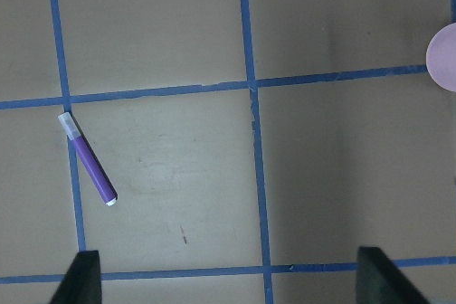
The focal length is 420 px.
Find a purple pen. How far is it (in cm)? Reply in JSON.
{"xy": [93, 167], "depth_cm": 53.8}
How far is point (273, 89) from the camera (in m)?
0.514
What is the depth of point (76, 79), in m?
0.536
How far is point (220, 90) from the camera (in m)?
0.520
